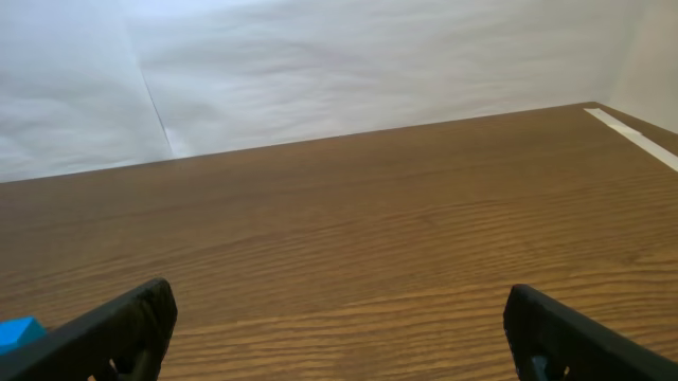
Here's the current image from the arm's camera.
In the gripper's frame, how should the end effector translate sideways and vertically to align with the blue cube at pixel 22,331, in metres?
left 0.267 m, down 0.166 m
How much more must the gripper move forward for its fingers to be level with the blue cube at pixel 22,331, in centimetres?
12.2 cm
